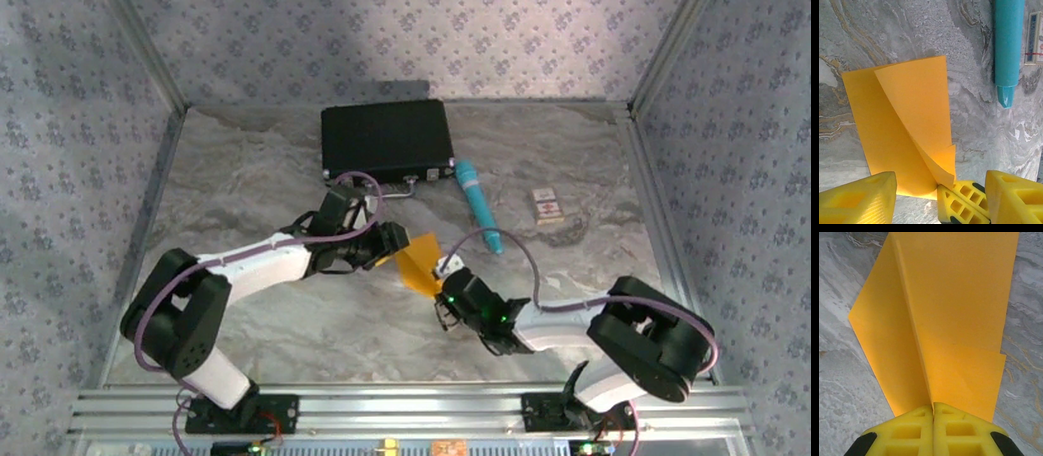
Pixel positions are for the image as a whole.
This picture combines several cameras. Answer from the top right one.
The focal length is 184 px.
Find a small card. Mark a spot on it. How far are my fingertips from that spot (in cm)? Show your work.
Where the fingertips would meet: pixel (939, 181), depth ≈ 9.3 cm
Small card: pixel (1036, 31), depth ≈ 32.3 cm
Forward = object depth - fingertip depth = 32.3 - 9.3 = 23.0 cm
Right of the fingertips ≈ 17.6 cm
Down from the fingertips ≈ -17.9 cm
Total distance = √(forward² + right² + down²) = √(23.0² + 17.6² + (-17.9)²) = 34.0 cm
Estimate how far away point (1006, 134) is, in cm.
33.7
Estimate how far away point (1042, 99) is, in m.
0.468
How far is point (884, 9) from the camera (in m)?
0.135
